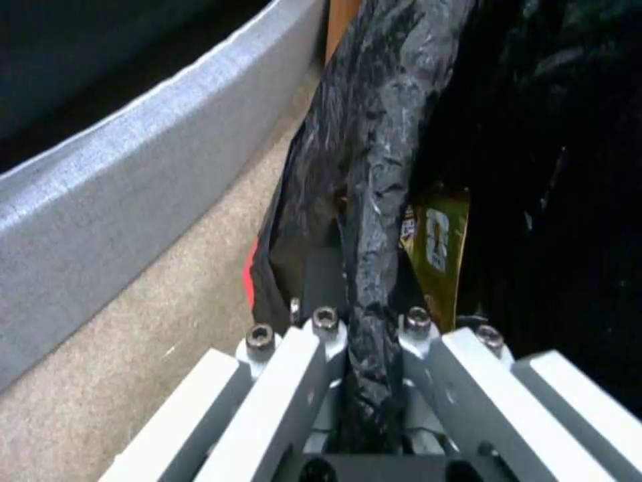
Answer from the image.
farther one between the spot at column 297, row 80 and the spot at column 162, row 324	the spot at column 297, row 80
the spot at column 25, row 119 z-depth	31.2 centimeters
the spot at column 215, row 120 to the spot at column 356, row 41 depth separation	34.9 centimeters
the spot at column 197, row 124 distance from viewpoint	44.0 centimeters
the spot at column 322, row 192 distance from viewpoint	12.5 centimeters
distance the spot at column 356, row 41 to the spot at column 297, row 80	60.3 centimeters
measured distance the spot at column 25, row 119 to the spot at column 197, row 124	17.7 centimeters
